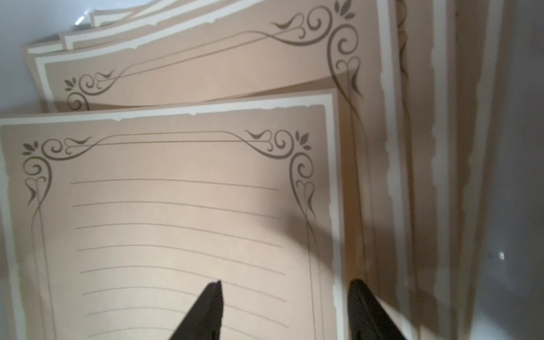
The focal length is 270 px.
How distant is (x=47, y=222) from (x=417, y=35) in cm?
18.8

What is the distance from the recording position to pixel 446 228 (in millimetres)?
88

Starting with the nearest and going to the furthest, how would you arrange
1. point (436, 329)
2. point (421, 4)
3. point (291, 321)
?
1. point (421, 4)
2. point (436, 329)
3. point (291, 321)

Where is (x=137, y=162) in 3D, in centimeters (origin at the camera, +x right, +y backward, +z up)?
(-6.8, -13.7, 0.4)

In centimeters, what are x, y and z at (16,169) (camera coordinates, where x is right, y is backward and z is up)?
(-12.7, -13.6, 0.1)

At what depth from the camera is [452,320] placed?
94mm

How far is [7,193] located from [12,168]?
0.039ft

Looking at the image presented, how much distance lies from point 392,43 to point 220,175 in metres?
0.083

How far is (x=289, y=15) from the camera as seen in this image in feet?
0.307

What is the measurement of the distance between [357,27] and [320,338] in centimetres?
11.4

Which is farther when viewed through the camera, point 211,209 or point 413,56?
point 211,209

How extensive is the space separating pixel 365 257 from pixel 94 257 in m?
0.141

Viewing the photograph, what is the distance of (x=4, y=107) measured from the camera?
0.441ft

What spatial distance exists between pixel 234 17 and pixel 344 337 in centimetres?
12.7

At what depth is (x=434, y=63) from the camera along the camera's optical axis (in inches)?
3.05

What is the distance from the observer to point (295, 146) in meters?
0.103

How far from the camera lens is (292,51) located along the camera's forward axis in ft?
0.316

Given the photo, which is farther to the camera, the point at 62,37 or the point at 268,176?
the point at 62,37

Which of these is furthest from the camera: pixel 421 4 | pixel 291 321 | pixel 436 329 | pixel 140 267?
pixel 140 267

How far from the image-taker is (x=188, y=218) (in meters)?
0.133

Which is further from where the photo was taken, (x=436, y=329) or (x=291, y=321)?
(x=291, y=321)

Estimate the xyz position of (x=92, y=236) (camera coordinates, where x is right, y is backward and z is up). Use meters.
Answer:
(-0.096, -0.150, -0.033)

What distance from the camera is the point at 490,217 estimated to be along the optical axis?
83 millimetres
